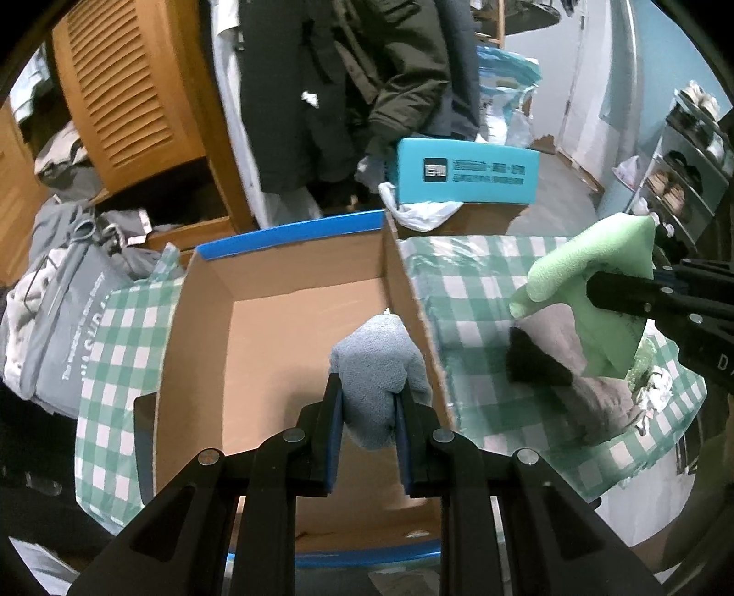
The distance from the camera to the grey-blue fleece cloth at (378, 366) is 10.7 centimetres.
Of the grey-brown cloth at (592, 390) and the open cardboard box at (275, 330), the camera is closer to the grey-brown cloth.
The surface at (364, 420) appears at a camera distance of 10.0 centimetres.
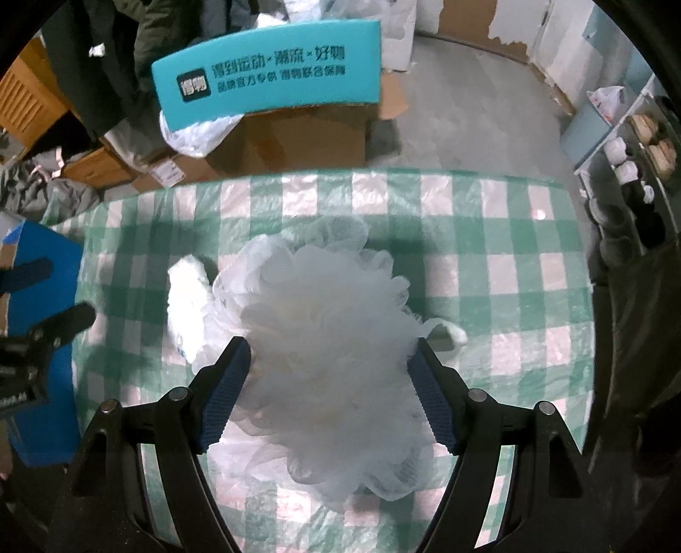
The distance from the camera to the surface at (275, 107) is 32.5 centimetres.
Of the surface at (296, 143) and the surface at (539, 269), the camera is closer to the surface at (539, 269).
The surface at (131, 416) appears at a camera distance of 5.9 centimetres.
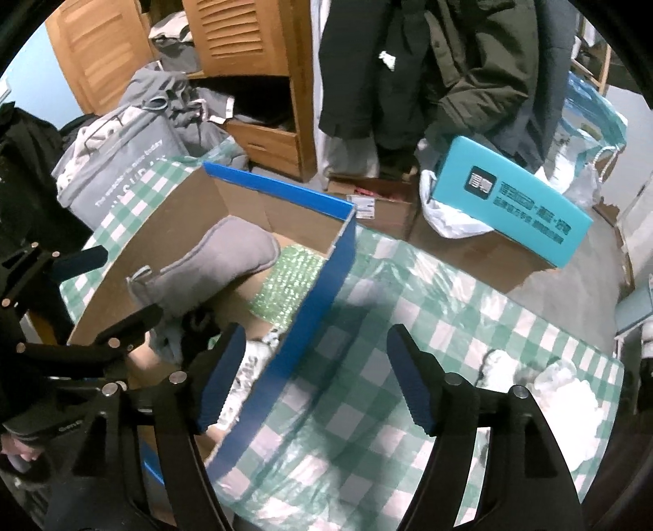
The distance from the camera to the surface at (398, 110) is 40.8 centimetres.
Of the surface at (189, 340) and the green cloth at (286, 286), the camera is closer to the surface at (189, 340).
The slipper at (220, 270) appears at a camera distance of 27.9 centimetres.
